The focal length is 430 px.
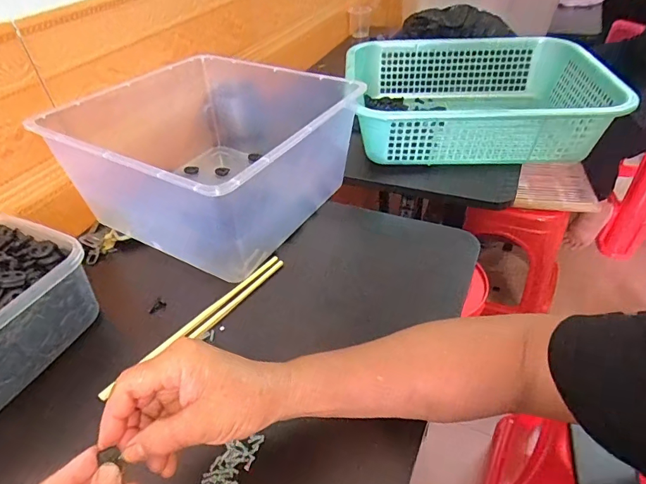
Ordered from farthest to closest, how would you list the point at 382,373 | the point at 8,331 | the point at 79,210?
the point at 79,210 → the point at 8,331 → the point at 382,373

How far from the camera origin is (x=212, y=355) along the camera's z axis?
0.29m

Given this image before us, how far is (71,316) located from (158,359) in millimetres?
219

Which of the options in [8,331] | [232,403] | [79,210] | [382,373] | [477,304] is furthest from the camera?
[477,304]

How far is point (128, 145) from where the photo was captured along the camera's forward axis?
63.9 cm

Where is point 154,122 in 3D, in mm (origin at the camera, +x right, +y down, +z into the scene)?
(-257, -182, 654)

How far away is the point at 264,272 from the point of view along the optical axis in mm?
496

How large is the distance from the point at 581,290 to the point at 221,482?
169.9cm

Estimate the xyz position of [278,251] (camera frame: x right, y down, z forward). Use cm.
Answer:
(-5.5, 1.1, 53.7)

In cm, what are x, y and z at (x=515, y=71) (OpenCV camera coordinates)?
(34.5, -30.6, 77.1)

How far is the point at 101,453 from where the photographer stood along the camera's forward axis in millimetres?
272

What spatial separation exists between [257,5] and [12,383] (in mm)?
1037

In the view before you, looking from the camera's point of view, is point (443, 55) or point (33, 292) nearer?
point (33, 292)

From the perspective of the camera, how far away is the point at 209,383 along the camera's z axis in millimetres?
275

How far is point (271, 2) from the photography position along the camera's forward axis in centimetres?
110.7

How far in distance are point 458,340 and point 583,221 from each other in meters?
1.41

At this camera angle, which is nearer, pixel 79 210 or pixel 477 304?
pixel 79 210

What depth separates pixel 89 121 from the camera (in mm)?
587

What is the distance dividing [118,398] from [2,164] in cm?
36.9

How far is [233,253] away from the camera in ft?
1.50

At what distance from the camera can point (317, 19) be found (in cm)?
118.3

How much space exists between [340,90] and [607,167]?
3.654ft

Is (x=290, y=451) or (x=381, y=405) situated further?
(x=290, y=451)
